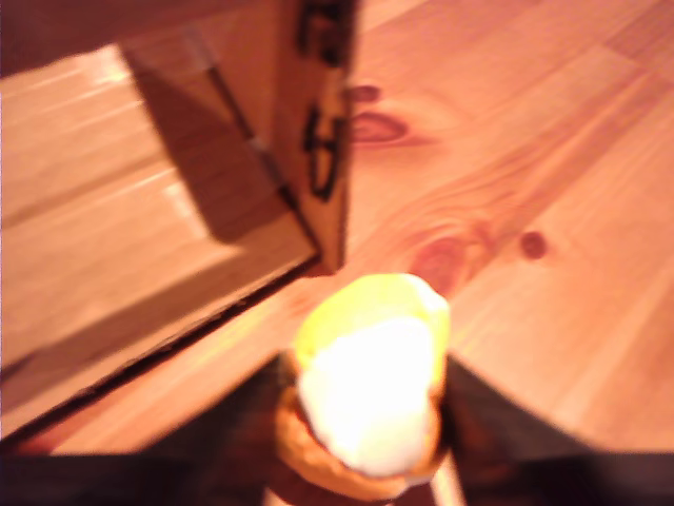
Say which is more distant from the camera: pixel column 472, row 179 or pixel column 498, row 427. pixel column 472, row 179
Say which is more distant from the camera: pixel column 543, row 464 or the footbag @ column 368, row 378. footbag @ column 368, row 378
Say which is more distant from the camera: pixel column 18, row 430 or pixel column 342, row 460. pixel column 18, row 430
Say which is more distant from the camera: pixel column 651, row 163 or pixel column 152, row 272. pixel column 651, row 163
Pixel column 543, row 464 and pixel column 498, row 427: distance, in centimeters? 1.8
